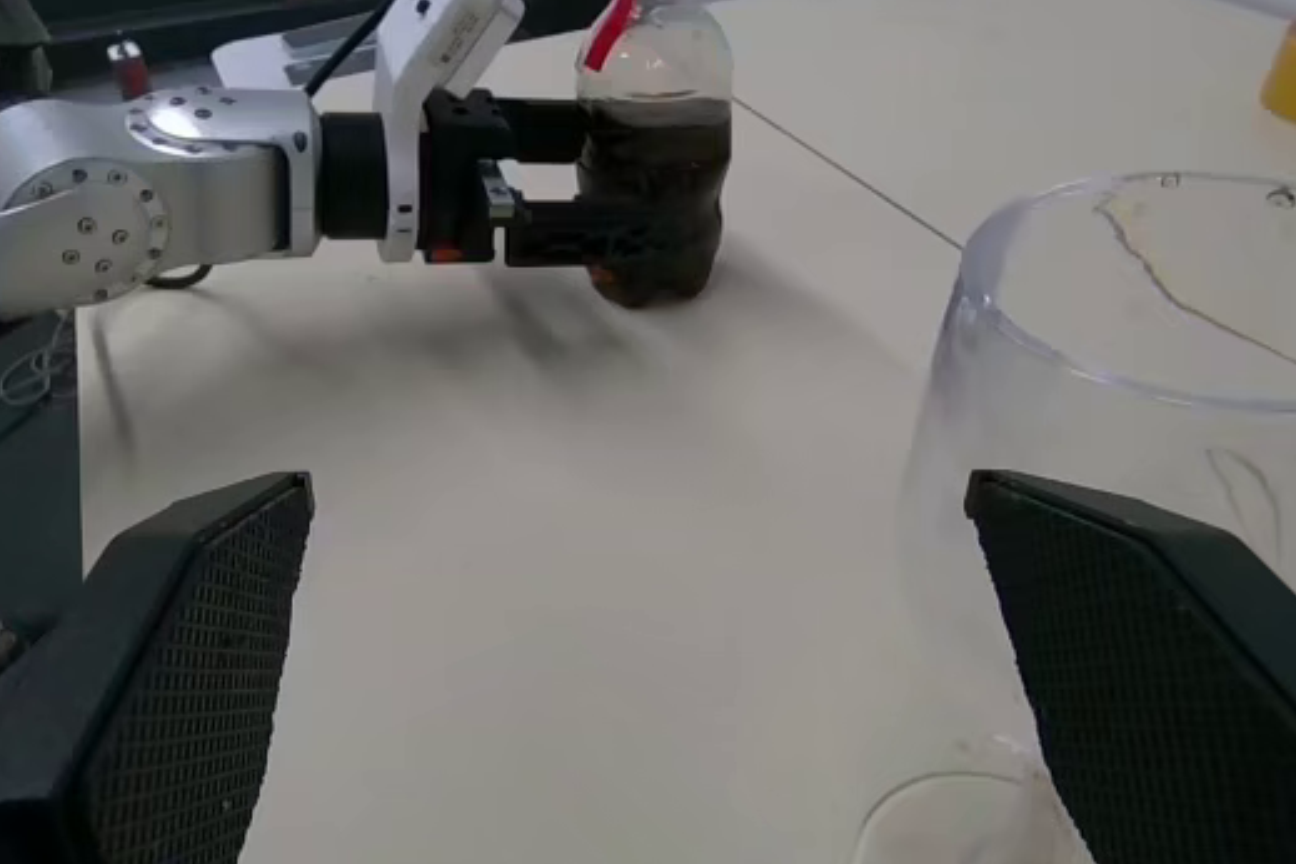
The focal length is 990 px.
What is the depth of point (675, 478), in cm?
36.7
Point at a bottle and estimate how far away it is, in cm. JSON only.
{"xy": [655, 58], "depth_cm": 38.2}
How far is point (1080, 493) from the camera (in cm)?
9.2
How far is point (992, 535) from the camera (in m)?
0.10
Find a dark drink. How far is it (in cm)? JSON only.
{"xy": [660, 153], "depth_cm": 39.6}
